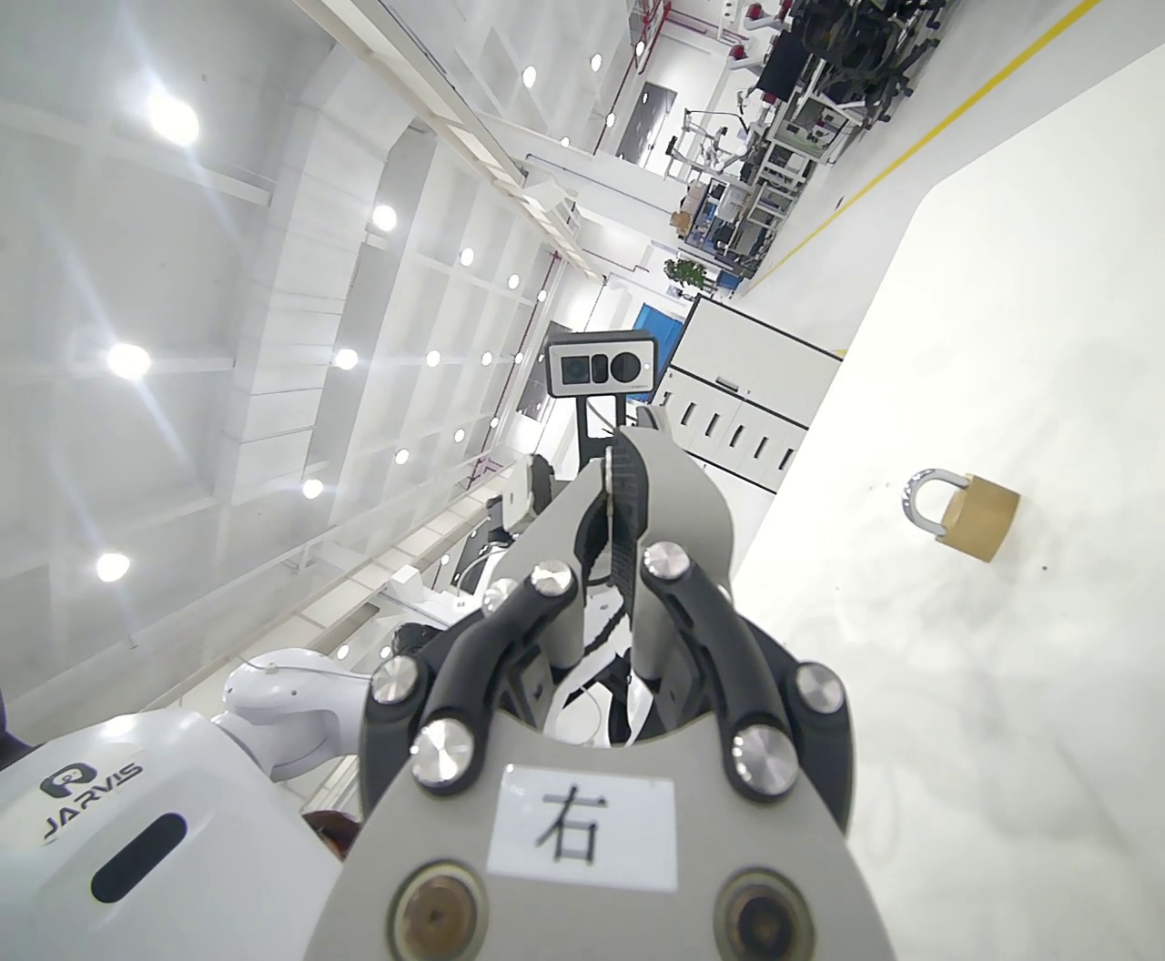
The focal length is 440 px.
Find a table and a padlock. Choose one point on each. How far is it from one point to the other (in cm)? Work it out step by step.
Table: at (1000, 299), depth ≈ 31.5 cm
Padlock: at (974, 530), depth ≈ 24.4 cm
Gap in the image plane ≈ 18.4 cm
Depth gap = 31.5 - 24.4 = 7.1 cm
Distance = √(gap in the image plane² + depth gap²) = √(18.4² + 7.1²) = 19.7 cm
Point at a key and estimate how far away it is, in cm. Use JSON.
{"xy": [610, 475], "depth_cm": 12.0}
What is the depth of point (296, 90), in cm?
256.2
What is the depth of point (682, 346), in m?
2.019
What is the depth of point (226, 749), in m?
0.361
